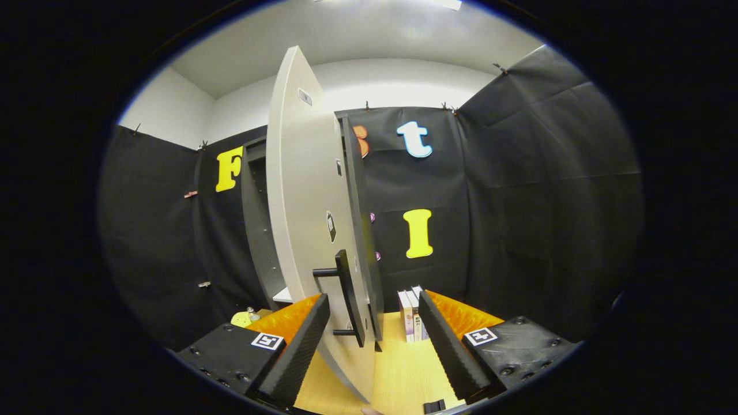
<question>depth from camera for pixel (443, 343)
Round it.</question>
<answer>Maybe 8 cm.</answer>
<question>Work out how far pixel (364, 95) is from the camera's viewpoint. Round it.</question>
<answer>Roughly 101 cm from the viewpoint.</answer>
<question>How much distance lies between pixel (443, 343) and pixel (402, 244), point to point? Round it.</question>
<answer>My estimate is 95 cm.</answer>
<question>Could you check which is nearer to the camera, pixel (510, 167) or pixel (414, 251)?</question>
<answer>Pixel (510, 167) is nearer.</answer>
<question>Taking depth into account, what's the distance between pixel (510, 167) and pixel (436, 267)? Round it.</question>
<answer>Somewhere around 74 cm.</answer>
